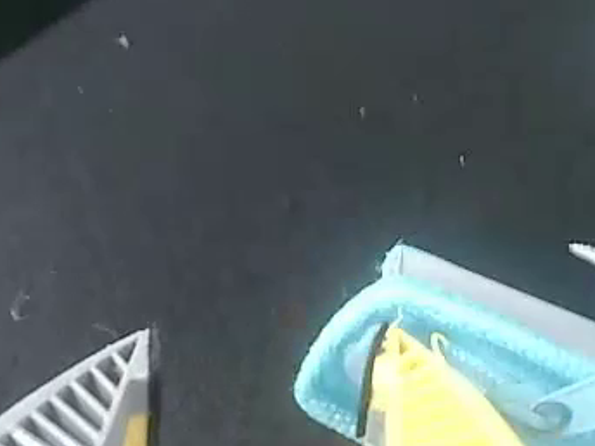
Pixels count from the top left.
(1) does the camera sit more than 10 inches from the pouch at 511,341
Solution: No
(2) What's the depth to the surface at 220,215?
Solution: 0.44 meters
